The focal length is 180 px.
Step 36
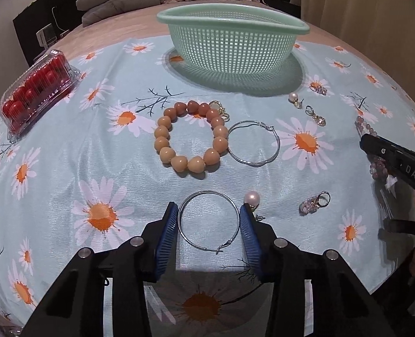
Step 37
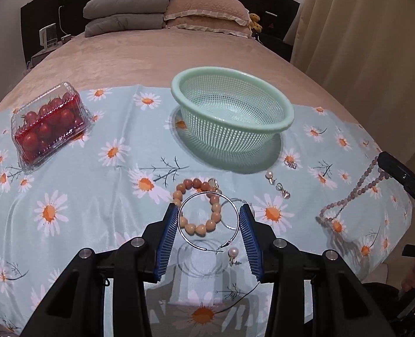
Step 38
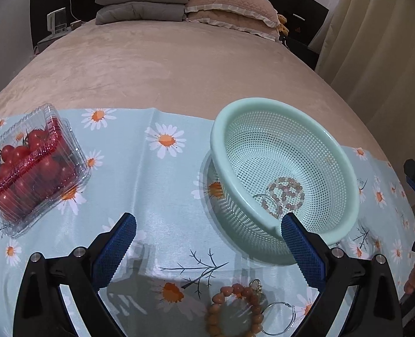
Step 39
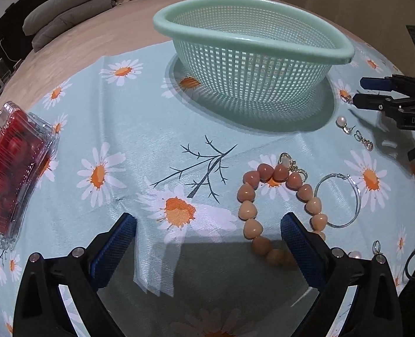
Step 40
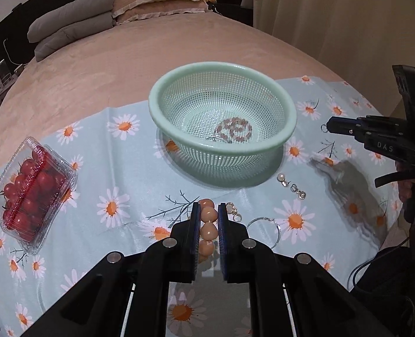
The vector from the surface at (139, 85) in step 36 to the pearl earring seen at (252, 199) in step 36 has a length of eighteen centimetres.
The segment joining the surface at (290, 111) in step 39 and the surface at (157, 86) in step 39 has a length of fourteen centimetres.
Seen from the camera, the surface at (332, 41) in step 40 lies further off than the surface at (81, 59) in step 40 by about twenty-seven centimetres.
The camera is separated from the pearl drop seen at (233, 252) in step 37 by nineteen centimetres.
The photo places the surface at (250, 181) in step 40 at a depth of twenty-five centimetres.
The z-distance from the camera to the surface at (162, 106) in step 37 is thirty-three centimetres.
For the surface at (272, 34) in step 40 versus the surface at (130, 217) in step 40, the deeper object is the surface at (272, 34) in step 40.
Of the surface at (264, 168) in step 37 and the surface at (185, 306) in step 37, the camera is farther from the surface at (264, 168) in step 37.
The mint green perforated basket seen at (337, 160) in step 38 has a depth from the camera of twenty-two centimetres.
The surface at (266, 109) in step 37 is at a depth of thirty-four centimetres.
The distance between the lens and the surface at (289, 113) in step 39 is sixteen centimetres.
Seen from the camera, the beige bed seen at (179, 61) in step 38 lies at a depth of forty-two centimetres.
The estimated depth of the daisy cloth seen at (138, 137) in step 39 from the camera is fourteen centimetres.
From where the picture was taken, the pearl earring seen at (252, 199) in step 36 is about twelve centimetres away.
